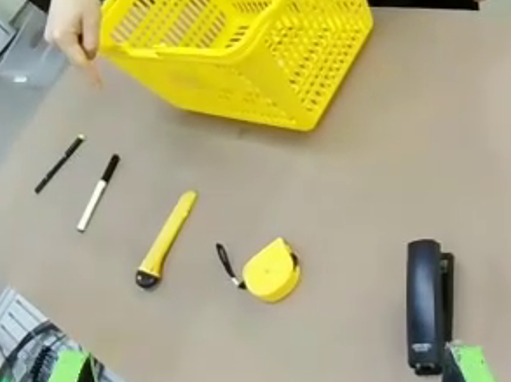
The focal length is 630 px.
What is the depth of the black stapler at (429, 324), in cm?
55.5
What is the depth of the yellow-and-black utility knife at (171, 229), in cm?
84.0
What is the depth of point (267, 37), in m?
0.655
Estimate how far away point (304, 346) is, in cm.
61.8
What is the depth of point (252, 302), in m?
0.686
